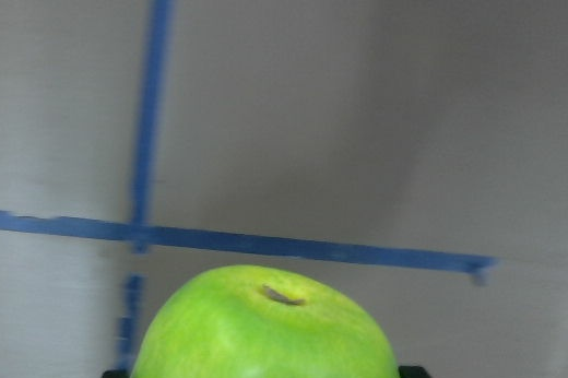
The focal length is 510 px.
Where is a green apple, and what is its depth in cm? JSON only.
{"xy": [263, 367], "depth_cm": 13.3}
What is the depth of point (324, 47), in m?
0.241
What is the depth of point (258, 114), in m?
0.247
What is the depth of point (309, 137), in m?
0.250
